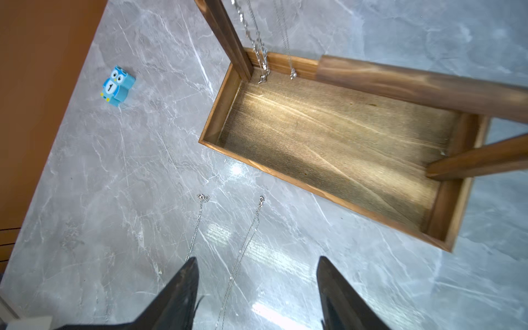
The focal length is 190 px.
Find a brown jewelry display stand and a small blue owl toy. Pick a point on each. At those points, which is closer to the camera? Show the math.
Brown jewelry display stand: pixel (369, 133), depth ≈ 23.8 cm
Small blue owl toy: pixel (118, 84), depth ≈ 38.1 cm
Comparison: 23.8 < 38.1
Answer: brown jewelry display stand
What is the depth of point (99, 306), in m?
0.318
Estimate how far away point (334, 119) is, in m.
0.254
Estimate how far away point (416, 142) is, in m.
0.221
